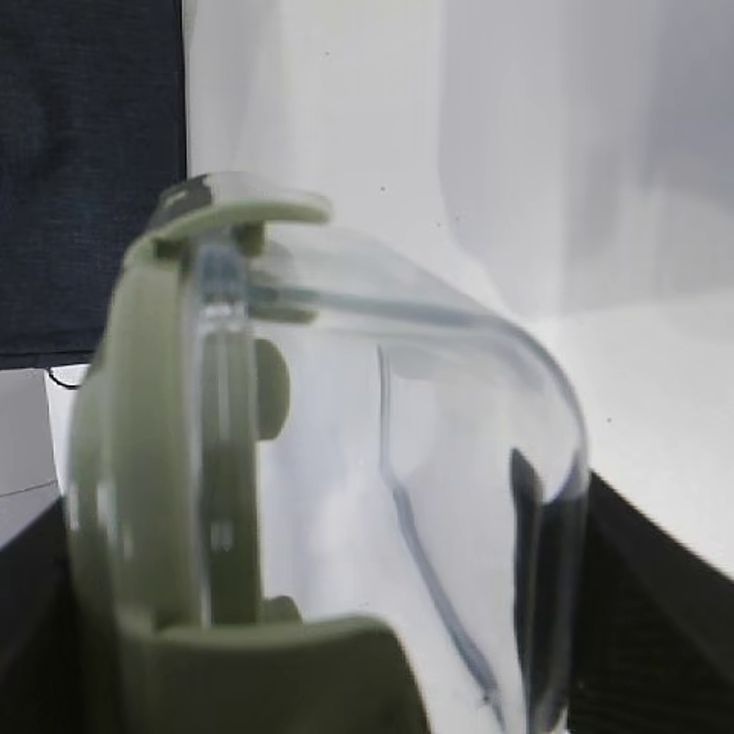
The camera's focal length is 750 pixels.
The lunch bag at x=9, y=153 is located 34.0cm from the end effector's fingertips.
